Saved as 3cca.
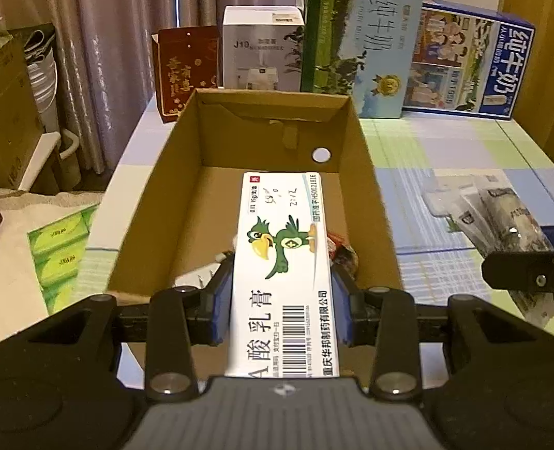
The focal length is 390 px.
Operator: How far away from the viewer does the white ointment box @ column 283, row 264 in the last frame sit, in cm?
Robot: 15.0
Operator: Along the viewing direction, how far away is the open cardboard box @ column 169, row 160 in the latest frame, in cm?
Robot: 40.4
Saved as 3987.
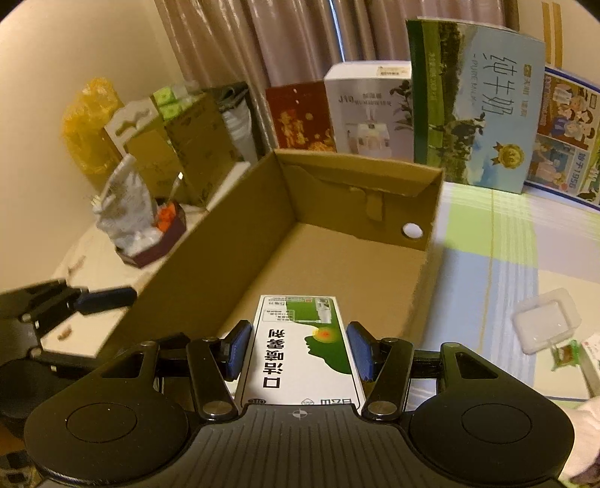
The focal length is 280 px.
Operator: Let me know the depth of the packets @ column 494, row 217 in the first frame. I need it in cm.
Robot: 17.5
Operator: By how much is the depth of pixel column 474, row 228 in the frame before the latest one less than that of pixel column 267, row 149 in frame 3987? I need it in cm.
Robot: 142.4
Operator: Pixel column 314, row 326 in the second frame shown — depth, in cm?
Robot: 12.3
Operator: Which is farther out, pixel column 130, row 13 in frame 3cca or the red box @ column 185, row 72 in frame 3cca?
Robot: pixel column 130, row 13 in frame 3cca
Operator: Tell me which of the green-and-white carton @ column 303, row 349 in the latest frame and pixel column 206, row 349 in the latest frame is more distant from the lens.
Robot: green-and-white carton @ column 303, row 349 in the latest frame
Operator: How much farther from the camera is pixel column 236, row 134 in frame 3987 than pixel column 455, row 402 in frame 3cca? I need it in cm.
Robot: 126.7
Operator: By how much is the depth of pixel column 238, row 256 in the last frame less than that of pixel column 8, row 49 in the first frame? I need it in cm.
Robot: 57.2
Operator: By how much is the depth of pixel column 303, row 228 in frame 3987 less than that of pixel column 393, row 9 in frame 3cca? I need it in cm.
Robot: 12.9
